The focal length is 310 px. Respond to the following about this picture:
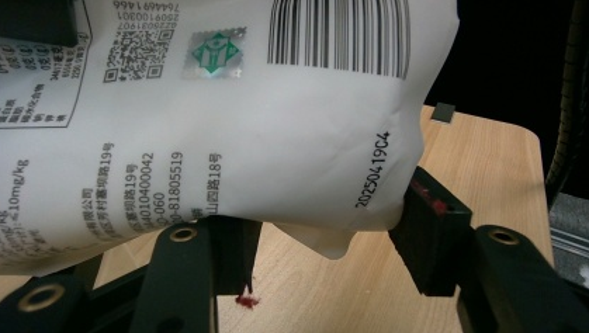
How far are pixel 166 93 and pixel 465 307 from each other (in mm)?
80

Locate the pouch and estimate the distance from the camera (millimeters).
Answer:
[228,115], 62 millimeters

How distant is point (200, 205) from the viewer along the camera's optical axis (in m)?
0.06

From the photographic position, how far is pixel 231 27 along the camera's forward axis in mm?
67

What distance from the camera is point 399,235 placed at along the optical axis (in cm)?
8.4

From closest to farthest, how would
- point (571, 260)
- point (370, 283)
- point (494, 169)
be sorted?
point (370, 283)
point (494, 169)
point (571, 260)

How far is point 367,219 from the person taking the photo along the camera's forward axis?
0.247 feet

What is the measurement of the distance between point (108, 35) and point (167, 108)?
0.076 feet

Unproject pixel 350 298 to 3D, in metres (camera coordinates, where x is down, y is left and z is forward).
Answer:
(0.075, -0.032, 0.172)

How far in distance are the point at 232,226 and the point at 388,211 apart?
3.9cm

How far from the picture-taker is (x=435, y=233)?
0.07 m

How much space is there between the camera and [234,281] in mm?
76

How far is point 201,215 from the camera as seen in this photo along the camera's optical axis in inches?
2.57

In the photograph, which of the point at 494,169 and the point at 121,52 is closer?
the point at 121,52

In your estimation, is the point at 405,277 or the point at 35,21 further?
the point at 405,277

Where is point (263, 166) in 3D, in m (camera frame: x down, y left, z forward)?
(0.000, 0.006, 0.061)

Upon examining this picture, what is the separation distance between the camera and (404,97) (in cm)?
6.6

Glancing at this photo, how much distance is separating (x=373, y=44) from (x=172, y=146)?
0.05m
